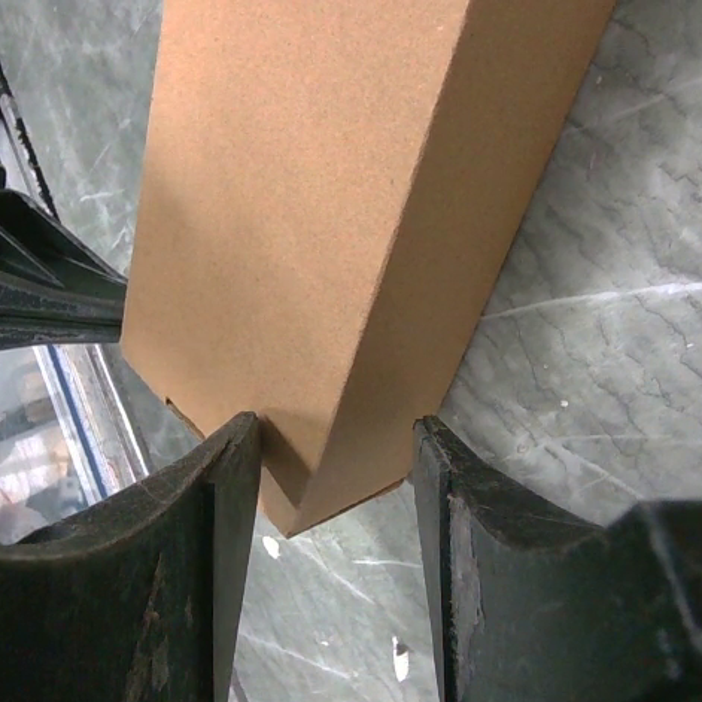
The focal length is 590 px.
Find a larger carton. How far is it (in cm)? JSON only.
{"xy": [349, 149], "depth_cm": 11.4}
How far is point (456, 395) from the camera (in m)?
0.169
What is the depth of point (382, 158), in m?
0.109
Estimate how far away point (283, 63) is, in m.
0.121
